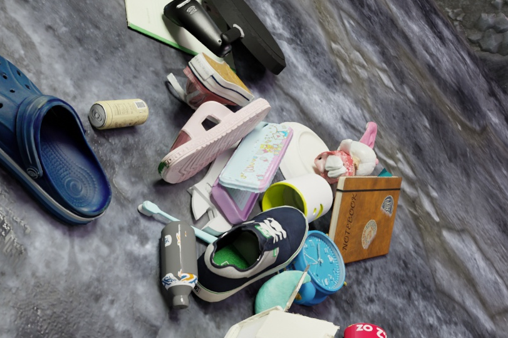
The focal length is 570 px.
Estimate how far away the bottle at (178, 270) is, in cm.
73.7
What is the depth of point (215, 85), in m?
0.90
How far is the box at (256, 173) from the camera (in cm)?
91.6
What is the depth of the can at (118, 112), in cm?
79.7
